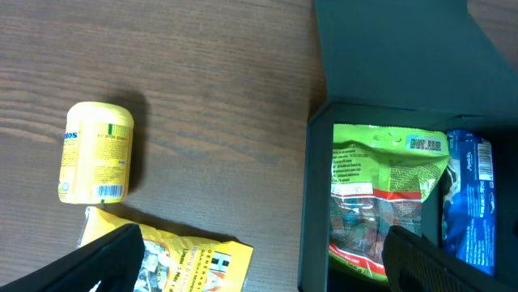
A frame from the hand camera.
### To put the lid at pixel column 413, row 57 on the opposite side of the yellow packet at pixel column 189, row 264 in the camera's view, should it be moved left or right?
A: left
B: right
A

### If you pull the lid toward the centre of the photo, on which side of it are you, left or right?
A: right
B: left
B

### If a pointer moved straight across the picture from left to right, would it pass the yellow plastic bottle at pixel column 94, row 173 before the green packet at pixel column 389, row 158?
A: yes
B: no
A

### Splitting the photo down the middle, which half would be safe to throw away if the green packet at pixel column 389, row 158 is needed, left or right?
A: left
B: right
A

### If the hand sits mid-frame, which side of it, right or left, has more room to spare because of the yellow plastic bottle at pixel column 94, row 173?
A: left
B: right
B

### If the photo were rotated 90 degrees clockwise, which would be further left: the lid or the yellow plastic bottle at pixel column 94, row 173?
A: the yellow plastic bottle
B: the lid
A

